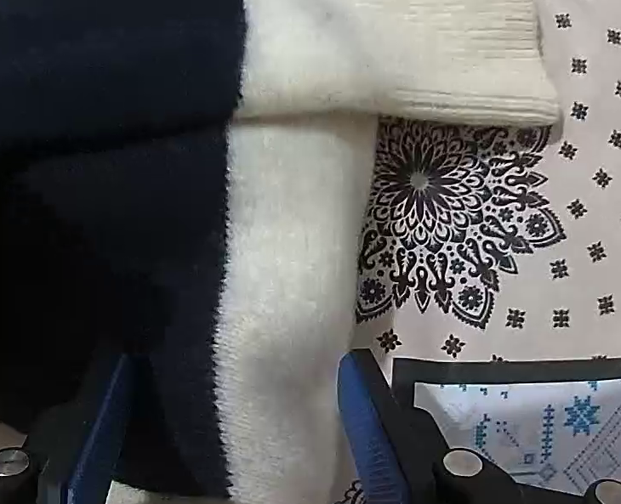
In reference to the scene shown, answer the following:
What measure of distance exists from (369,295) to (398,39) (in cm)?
8.7

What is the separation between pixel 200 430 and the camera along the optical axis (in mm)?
109

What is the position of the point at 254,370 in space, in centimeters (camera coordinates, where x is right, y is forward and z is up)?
(-1.2, 11.6, -2.7)

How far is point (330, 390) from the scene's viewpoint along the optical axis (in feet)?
0.426

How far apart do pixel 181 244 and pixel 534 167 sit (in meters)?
0.131

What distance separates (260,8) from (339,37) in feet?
0.084

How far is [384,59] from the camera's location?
0.162 meters

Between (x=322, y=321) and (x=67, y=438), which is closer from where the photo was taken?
(x=67, y=438)

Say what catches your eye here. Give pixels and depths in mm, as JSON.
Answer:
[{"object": "ribbed cream cuff", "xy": [451, 48], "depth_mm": 175}]

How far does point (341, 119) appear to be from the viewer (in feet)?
0.493

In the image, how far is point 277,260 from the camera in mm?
127

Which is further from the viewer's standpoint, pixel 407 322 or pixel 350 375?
pixel 407 322

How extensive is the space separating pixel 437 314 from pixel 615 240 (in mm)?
73

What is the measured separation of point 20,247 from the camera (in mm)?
118

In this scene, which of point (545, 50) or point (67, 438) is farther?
point (545, 50)

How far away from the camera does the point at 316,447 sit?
0.121 m

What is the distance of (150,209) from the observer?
12.3 cm

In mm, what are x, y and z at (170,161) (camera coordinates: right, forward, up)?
(-35, 127, 23)
